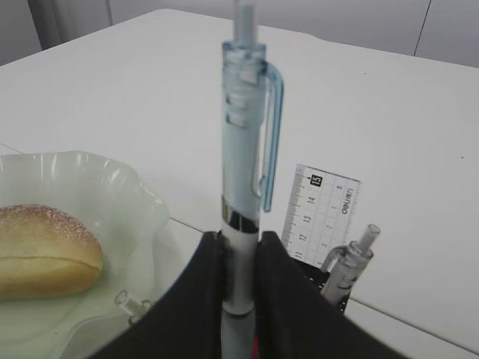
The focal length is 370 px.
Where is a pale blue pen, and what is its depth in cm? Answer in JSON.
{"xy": [248, 76], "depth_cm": 8.7}
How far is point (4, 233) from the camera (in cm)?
25.5
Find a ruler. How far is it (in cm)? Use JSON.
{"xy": [323, 196], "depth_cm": 16.7}
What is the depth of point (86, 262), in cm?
26.1
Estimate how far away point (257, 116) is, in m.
0.091
